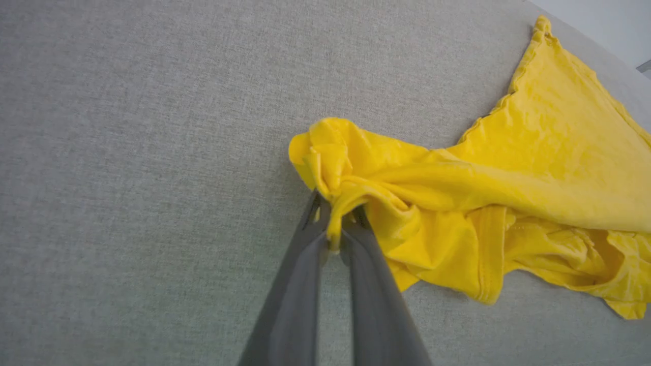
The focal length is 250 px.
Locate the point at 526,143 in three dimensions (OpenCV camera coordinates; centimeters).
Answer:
(17.5, -2.6, 21.0)

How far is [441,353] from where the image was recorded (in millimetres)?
150

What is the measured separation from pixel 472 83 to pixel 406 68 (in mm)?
67

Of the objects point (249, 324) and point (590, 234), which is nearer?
point (249, 324)

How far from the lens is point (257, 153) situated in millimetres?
146

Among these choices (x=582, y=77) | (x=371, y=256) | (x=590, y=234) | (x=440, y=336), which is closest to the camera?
(x=371, y=256)

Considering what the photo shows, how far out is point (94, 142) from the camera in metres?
0.123

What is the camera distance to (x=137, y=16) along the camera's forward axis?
14.9 centimetres

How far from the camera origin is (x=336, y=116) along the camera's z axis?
16.6 cm

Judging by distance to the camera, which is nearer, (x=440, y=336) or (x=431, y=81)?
(x=440, y=336)

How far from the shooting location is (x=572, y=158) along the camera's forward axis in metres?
0.224

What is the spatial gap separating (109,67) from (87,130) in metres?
0.040

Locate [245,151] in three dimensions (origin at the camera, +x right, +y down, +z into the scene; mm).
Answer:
(-46, -13, 144)

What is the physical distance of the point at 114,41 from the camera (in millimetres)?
141

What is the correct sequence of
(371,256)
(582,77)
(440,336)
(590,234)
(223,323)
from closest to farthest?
(371,256), (223,323), (440,336), (590,234), (582,77)

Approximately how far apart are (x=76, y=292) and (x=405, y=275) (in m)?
0.166

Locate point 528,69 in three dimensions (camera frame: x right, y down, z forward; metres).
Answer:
(0.209, -0.107, 0.246)

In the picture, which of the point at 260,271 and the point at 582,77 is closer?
the point at 260,271

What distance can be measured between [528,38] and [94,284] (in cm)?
44.3

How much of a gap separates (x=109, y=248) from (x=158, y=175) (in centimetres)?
4.1

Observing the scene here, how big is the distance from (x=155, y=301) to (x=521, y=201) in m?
0.207

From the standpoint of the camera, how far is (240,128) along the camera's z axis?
5.76 inches

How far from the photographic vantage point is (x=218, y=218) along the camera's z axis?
0.132 m
